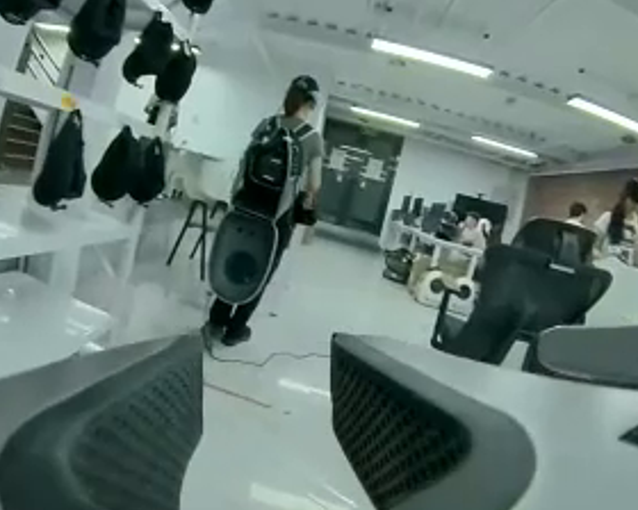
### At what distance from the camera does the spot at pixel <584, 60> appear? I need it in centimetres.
265.9

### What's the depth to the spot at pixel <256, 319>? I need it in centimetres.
235.3

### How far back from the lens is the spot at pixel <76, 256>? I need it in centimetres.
160.4

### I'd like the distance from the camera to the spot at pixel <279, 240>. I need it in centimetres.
170.5

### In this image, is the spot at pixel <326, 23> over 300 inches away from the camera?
No.

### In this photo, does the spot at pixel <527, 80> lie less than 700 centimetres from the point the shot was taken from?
Yes.

